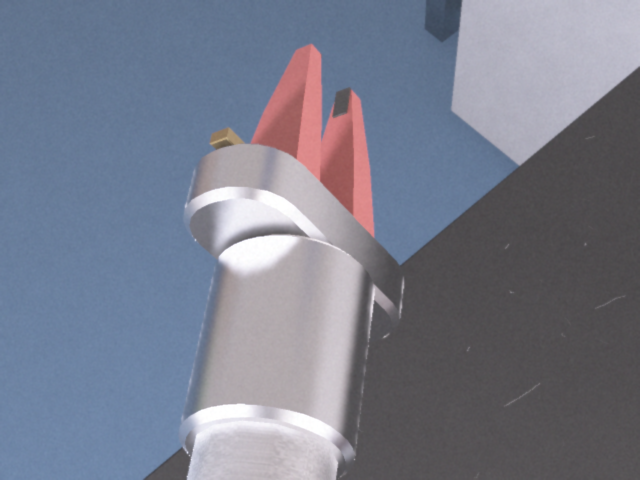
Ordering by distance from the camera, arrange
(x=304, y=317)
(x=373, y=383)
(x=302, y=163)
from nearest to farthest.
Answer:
(x=304, y=317) < (x=302, y=163) < (x=373, y=383)

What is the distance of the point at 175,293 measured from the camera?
1.716 m

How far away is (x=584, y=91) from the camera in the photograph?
155.7 centimetres

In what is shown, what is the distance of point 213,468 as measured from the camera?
402mm

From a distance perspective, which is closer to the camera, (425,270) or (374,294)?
(374,294)

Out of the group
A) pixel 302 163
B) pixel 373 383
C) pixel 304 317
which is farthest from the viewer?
pixel 373 383

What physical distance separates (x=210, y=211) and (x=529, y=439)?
362 millimetres

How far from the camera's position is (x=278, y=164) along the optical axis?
444 mm

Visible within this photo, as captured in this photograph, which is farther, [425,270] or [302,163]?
[425,270]

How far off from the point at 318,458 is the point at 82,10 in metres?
1.702

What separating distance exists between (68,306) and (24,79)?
43.2cm

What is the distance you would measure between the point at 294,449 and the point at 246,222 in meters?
0.091

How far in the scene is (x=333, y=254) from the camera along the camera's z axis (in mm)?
446

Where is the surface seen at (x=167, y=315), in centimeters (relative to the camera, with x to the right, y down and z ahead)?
(-21.8, 10.8, 169.8)

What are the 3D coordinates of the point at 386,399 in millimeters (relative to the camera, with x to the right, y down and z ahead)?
(42, 101, 752)

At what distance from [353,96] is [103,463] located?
1.147 m

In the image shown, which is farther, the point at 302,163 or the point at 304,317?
the point at 302,163

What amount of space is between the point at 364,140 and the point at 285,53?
1.429 m

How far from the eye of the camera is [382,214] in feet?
5.817

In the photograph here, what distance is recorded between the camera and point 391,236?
5.752 ft

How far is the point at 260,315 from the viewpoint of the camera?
0.426 m

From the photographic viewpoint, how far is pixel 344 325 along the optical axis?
1.426 ft

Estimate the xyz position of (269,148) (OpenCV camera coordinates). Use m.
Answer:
(-0.019, -0.034, 0.447)
